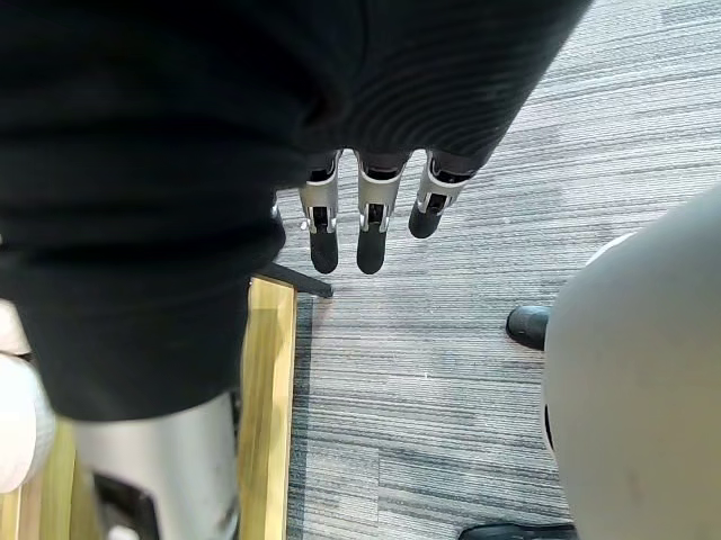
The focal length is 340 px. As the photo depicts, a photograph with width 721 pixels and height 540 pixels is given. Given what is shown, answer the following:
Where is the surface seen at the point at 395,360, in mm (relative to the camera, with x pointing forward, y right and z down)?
(576, 76, 131)

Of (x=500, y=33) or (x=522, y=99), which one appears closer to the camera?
(x=500, y=33)

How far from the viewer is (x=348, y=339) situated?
61.2cm

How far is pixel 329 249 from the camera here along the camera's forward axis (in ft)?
0.555

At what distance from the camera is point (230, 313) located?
0.057 m

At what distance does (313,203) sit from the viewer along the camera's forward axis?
13.2 centimetres

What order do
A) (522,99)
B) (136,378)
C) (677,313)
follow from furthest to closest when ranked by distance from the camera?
1. (677,313)
2. (522,99)
3. (136,378)

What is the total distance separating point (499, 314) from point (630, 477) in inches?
16.52

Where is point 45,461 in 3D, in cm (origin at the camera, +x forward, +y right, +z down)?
(20.6, -18.7, 11.0)

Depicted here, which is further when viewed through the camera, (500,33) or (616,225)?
(616,225)

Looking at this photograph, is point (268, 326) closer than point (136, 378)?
No

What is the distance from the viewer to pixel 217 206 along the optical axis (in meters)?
0.047

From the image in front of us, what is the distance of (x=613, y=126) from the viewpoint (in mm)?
499

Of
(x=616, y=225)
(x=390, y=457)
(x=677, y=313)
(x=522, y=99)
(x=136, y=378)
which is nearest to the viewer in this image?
(x=136, y=378)

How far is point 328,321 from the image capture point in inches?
24.81

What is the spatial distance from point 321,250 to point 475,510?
0.528 metres

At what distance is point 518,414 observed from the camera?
501 mm

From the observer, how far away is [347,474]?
1.909ft

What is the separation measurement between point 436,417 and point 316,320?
26.8 cm

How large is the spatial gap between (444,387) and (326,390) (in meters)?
0.209

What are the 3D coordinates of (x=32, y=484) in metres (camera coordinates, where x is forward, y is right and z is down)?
(0.200, -0.192, 0.121)

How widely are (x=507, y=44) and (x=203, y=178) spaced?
51mm

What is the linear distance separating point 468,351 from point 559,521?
0.836 ft
